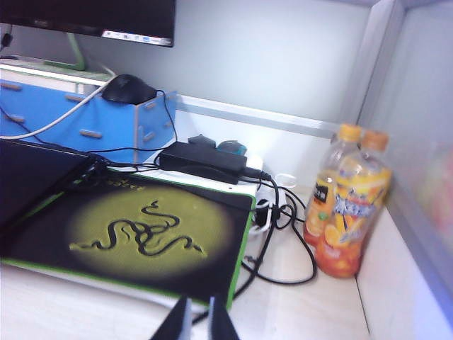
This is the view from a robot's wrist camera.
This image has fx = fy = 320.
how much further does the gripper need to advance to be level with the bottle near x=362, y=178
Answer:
29.8 centimeters
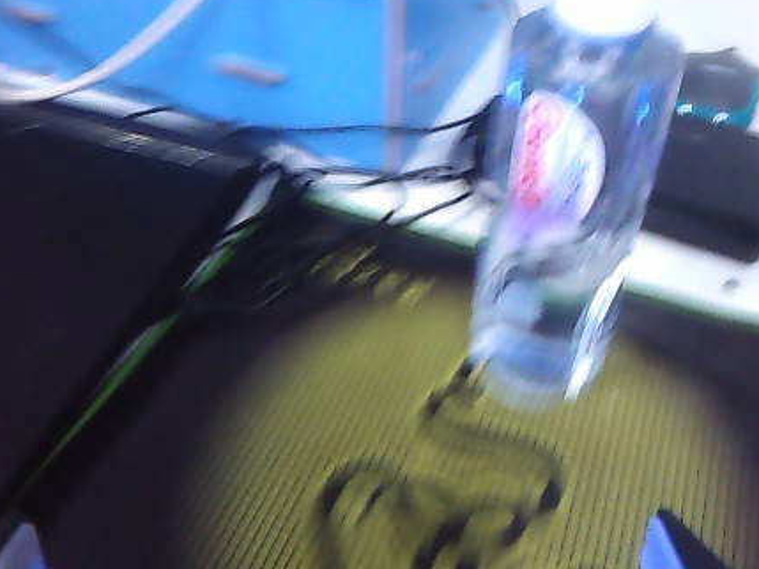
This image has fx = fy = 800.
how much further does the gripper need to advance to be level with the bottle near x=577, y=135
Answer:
16.5 centimeters
